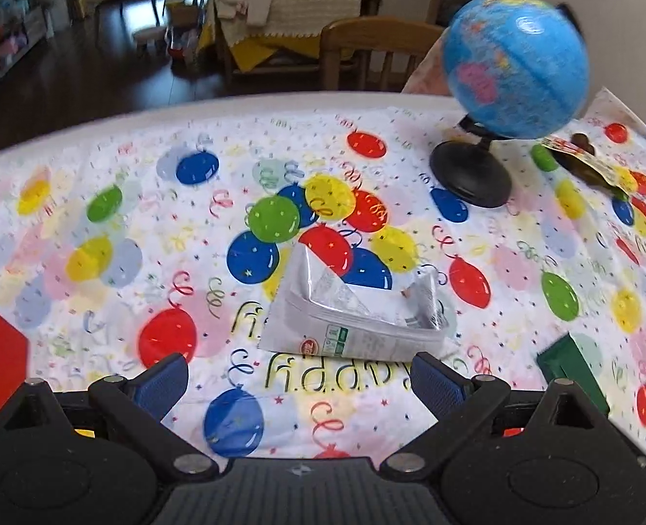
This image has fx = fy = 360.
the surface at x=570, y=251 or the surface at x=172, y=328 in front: The surface at x=172, y=328.
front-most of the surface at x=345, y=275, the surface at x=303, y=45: The surface at x=345, y=275.
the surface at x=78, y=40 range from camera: 240.6 centimetres.
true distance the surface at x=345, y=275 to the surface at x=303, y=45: 173.8 centimetres.
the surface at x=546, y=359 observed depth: 23.9 centimetres.
